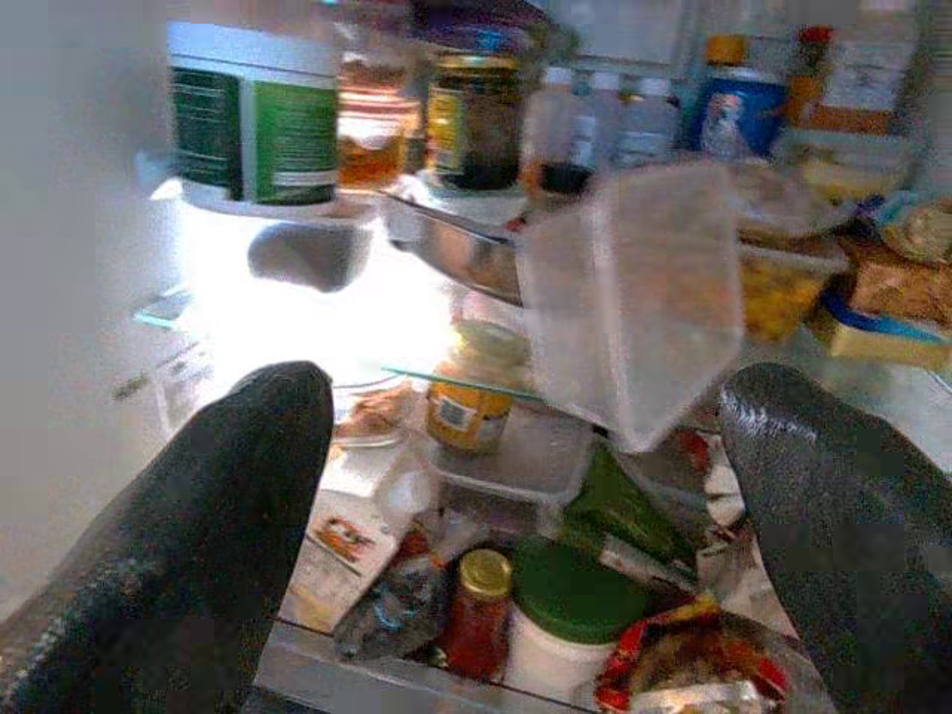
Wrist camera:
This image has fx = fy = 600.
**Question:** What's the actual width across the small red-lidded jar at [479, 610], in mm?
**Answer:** 41 mm.

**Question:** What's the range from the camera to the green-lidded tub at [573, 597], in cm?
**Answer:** 42.4 cm.

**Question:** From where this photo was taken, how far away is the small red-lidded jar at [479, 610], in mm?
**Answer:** 421 mm.

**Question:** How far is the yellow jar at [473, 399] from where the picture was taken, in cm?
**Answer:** 45.2 cm.

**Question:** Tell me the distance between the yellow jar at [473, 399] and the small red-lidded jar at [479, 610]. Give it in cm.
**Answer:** 14.9 cm.

